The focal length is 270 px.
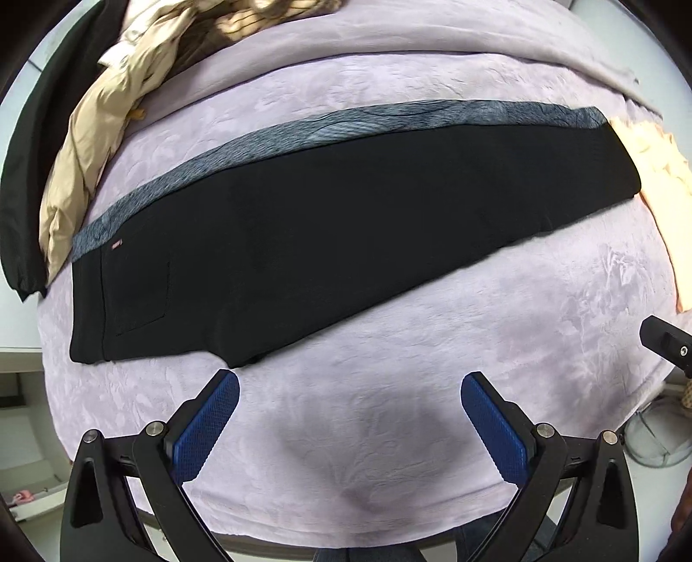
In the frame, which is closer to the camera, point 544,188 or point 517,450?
point 517,450

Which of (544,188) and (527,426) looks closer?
(527,426)

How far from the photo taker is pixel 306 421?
0.194m

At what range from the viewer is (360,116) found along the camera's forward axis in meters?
0.213

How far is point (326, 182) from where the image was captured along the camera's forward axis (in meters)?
0.206

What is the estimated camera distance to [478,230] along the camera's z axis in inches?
7.82

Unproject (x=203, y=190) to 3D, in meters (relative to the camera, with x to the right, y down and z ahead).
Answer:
(-0.135, -0.093, 0.210)

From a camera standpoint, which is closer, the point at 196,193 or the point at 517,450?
the point at 517,450

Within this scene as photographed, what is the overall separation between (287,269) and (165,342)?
141mm

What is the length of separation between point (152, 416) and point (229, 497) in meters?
0.117

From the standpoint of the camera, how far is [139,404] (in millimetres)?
206

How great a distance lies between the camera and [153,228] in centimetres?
21.2

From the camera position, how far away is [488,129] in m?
0.211

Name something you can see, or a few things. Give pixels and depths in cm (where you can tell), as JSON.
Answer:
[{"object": "lilac blanket", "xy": [389, 389], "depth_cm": 19.4}, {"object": "black garment", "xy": [26, 182]}, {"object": "beige jacket", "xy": [87, 143]}]

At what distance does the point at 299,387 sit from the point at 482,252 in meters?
0.185

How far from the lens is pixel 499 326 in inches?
7.63

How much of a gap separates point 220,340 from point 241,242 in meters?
0.080

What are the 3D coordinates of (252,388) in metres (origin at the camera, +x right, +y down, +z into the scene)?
(-0.079, 0.081, 0.201)
